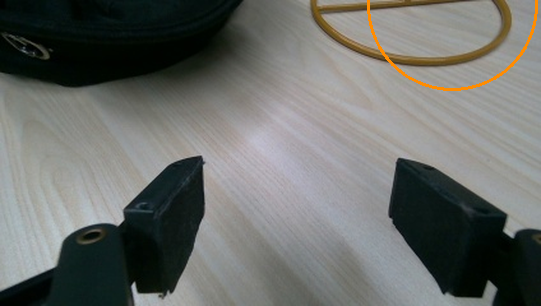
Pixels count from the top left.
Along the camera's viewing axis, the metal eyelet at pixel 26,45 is 18 cm out.
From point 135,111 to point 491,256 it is 19 cm.
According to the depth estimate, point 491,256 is 6 cm from the camera.
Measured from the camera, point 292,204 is 14 cm away.
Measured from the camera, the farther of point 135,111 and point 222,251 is point 135,111.
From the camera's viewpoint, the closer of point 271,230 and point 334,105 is point 271,230.
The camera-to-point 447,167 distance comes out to 15 cm.
